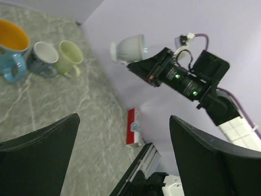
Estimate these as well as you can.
[request] nearer the camera? the mug at <129, 48> or the spot at <145, 155>
Use a full sentence.
[reply] Checking the mug at <129, 48> against the spot at <145, 155>, the one with less depth is the mug at <129, 48>.
[request] From where this photo was taken, how far away is the spot at <67, 95>? Use a full sentence.
[reply] Looking through the camera, the spot at <67, 95> is about 55.5 centimetres away.
[request] Depth to the spot at <120, 177>, please. Use a full sentence.
[reply] Looking through the camera, the spot at <120, 177> is about 58.2 centimetres away.
[request] Not the pixel distance, the real one: how far is the mug at <129, 48> from the spot at <166, 82>? Use a full sentence.
[reply] Between the mug at <129, 48> and the spot at <166, 82>, the distance is 13.9 centimetres.
[request] For this image, is the spot at <49, 110> less than 100 centimetres away from the camera? Write 1 for yes and 0 for no.
[reply] 1
[request] Which one's further back, the spot at <166, 82> or the spot at <176, 132>? Use a full sentence.
[reply] From the camera's viewpoint, the farther of the spot at <166, 82> and the spot at <176, 132> is the spot at <166, 82>.
